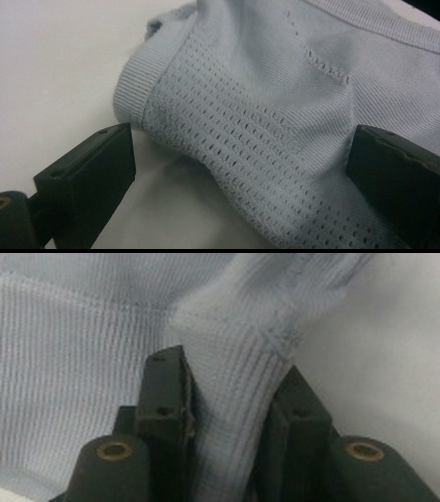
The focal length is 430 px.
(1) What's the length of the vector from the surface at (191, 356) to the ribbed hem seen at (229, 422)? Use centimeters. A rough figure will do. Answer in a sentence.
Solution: As the crow flies, the surface at (191, 356) to the ribbed hem seen at (229, 422) is 2cm.
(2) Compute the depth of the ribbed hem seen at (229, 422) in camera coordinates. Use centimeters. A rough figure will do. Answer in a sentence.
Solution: The distance between the camera and the ribbed hem seen at (229, 422) comes out to 9cm.
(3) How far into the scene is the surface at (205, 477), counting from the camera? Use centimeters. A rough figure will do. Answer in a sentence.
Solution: The scene depth at the surface at (205, 477) is 9cm.
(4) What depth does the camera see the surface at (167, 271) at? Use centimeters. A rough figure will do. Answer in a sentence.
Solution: The distance between the camera and the surface at (167, 271) comes out to 12cm.
